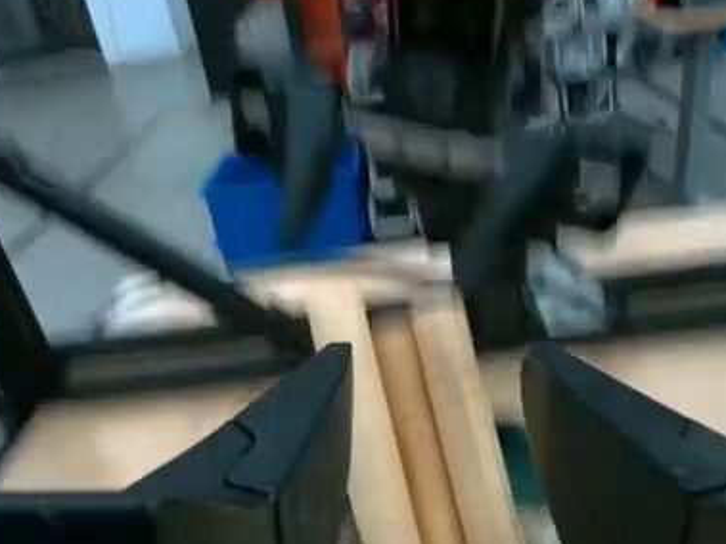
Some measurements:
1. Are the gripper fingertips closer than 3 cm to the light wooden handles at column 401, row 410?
No.
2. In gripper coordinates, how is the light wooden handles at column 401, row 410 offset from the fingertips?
Left by 0.3 cm, down by 5.2 cm, forward by 6.3 cm.
